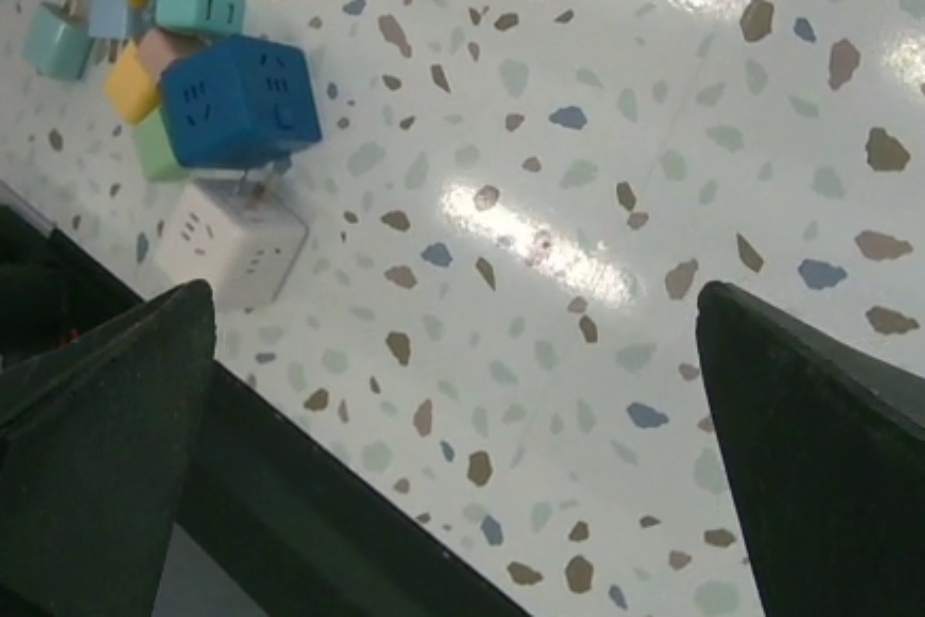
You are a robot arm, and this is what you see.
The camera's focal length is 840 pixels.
Measured across, the blue socket cube located at (239, 109) comes to 84 millimeters.
